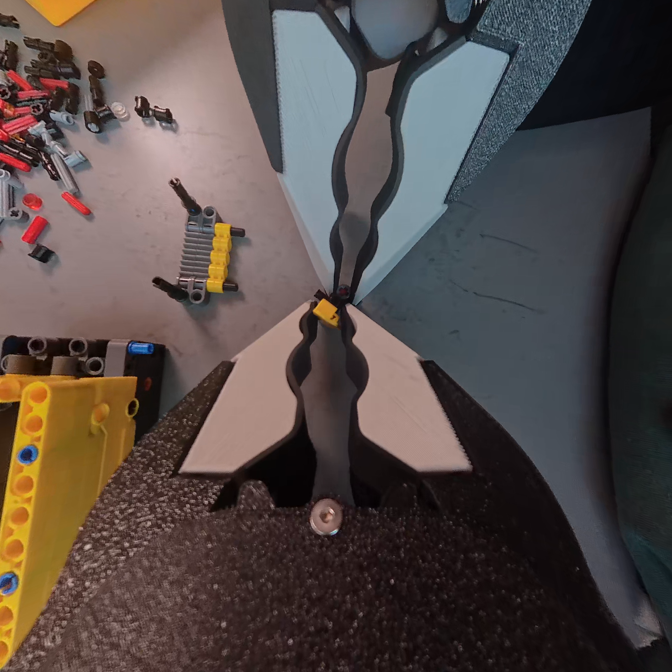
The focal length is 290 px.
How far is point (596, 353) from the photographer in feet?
0.561

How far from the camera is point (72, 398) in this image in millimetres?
88

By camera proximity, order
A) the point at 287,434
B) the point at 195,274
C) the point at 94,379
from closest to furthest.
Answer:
the point at 287,434
the point at 94,379
the point at 195,274

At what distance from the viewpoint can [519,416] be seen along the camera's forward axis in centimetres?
16.3

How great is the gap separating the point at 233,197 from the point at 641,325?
23.5 cm

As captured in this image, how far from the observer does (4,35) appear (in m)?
0.170

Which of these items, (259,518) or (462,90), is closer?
(259,518)

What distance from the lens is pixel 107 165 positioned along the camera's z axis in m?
0.165

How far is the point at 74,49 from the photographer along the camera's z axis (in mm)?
172

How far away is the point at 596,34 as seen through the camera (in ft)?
0.568

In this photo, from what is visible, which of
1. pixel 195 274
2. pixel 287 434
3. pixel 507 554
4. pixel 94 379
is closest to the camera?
pixel 507 554

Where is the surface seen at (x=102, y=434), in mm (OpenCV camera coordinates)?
(-83, 35, 101)

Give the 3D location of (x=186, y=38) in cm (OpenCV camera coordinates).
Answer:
(-9.4, -18.7, 17.8)

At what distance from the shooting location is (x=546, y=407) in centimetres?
16.5

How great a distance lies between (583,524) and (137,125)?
34.2cm

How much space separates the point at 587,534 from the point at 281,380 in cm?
19.3

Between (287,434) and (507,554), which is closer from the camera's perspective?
(507,554)

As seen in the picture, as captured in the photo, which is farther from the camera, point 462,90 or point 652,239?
point 652,239

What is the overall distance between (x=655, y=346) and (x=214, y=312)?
0.229m

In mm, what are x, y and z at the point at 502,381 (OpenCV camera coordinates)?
(95, 26, 166)

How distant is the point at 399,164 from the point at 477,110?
0.026m

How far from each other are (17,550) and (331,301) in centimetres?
13.2

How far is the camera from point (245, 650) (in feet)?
0.126
